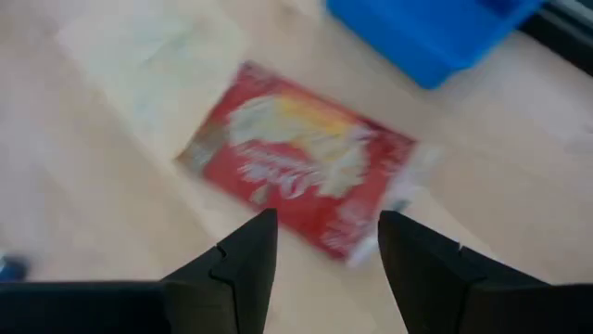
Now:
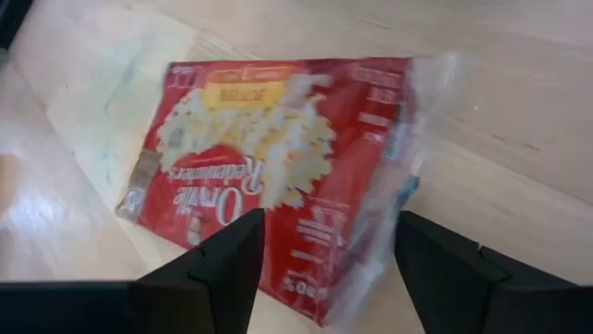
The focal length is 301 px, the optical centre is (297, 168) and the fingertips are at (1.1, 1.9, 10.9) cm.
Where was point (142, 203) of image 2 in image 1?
[207, 162]
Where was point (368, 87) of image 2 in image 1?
[392, 147]
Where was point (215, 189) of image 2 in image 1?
[283, 173]
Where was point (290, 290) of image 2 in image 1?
[324, 243]
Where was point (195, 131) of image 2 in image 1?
[266, 126]
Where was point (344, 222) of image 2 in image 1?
[365, 213]
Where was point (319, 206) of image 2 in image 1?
[351, 201]
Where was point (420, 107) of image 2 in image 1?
[415, 164]
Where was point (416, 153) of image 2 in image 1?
[408, 185]
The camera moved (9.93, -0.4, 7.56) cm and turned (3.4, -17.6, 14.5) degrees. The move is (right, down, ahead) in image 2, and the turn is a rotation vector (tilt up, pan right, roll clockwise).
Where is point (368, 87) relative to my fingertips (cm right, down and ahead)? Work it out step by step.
In image 1: (392, 147)
Lens distortion: small
With the camera's turn undone = (392, 147) rotated by (-3.4, 17.6, -14.5) degrees = (499, 123)
Parallax in x = 499 - 368 = 131 px
Pixels from centre = 499 - 297 = 202 px
Depth = (focal length * move right - pixels from centre * move ahead) / parallax = (301 * 9.93 - 202 * 7.56) / 131 = (2988.93 - 1527.12) / 131 = 1461.81 / 131 = 11.2 cm
Right of the camera = (x - centre x) * depth / focal length = (368 - 297) * 11.2 / 301 = 2.6 cm
Down from the camera = (y - centre y) * depth / focal length = (87 - 168) * 11.2 / 301 = -3.0 cm
Offset = (right, down, depth) - fingertips = (2.6, -3.0, 11.2) - (1.1, 1.9, 10.9) = (1.5, -4.9, 0.3) cm
Between the fingers? no
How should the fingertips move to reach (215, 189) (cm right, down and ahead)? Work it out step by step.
In image 1: (283, 173)
Lens distortion: small
With the camera's turn undone = (283, 173) rotated by (-3.4, 17.6, -14.5) degrees = (381, 183)
Parallax in x = 381 - 215 = 166 px
Pixels from centre = 381 - 297 = 84 px
Depth = (focal length * move right - pixels from centre * move ahead) / parallax = (301 * 9.93 - 84 * 7.56) / 166 = (2988.93 - 635.04) / 166 = 2353.89 / 166 = 14.2 cm
Right of the camera = (x - centre x) * depth / focal length = (215 - 297) * 14.2 / 301 = -3.9 cm
Down from the camera = (y - centre y) * depth / focal length = (189 - 168) * 14.2 / 301 = 1.0 cm
Offset = (right, down, depth) - fingertips = (-3.9, 1.0, 14.2) - (1.1, 1.9, 10.9) = (-5.0, -0.9, 3.3) cm
Between the fingers? no
